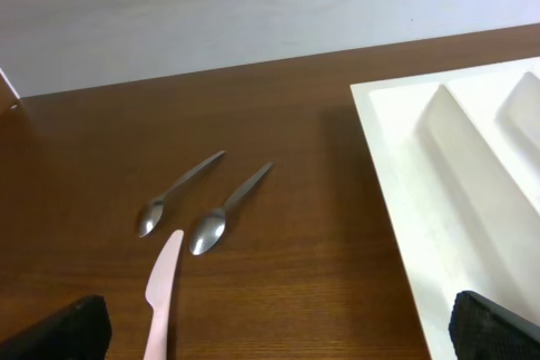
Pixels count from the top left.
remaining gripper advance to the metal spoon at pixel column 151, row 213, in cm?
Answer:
About 23.6 cm.
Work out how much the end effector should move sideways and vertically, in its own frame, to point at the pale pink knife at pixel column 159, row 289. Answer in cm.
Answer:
It's 9.8 cm left and 12.9 cm down in the gripper's frame.
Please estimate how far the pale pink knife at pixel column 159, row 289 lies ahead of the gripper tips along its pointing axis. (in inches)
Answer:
Something like 5.9 in.
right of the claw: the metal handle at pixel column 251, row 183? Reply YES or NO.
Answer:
NO
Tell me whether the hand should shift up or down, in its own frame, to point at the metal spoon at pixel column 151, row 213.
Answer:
For pointing at the metal spoon at pixel column 151, row 213, the required vertical shift in the gripper's frame is down.
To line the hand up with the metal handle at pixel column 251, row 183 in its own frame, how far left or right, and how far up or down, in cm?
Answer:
The sideways and vertical offset from the gripper's axis to the metal handle at pixel column 251, row 183 is 3.2 cm left and 8.9 cm down.
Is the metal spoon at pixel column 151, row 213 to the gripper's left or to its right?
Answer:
Left!
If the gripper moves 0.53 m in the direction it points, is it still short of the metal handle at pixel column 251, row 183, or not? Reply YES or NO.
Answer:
NO
